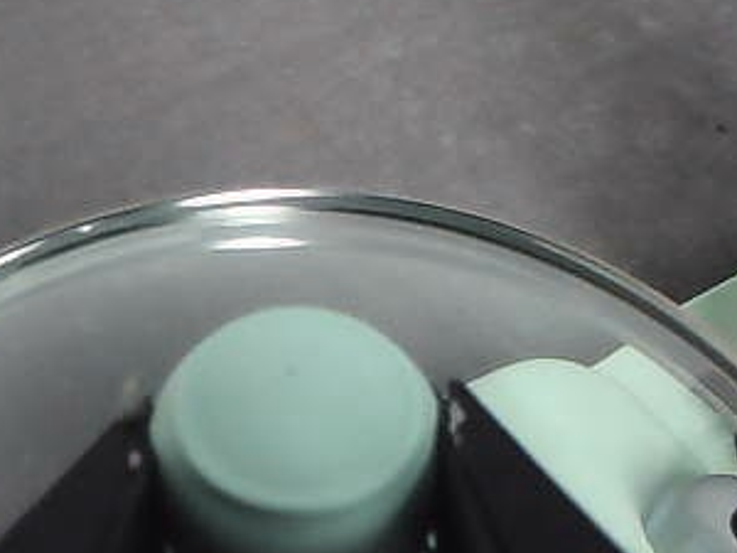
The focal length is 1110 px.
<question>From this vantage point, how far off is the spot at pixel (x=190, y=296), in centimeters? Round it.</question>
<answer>The spot at pixel (x=190, y=296) sits about 18 centimeters away.</answer>
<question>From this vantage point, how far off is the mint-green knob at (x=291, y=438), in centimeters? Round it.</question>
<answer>The mint-green knob at (x=291, y=438) sits about 11 centimeters away.</answer>
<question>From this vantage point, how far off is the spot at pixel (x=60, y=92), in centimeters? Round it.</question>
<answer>The spot at pixel (x=60, y=92) sits about 52 centimeters away.</answer>
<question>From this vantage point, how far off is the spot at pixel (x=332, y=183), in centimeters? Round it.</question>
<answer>The spot at pixel (x=332, y=183) sits about 49 centimeters away.</answer>
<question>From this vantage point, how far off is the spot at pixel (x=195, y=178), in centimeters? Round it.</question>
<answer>The spot at pixel (x=195, y=178) sits about 49 centimeters away.</answer>
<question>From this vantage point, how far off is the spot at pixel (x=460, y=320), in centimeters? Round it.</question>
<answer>The spot at pixel (x=460, y=320) sits about 18 centimeters away.</answer>
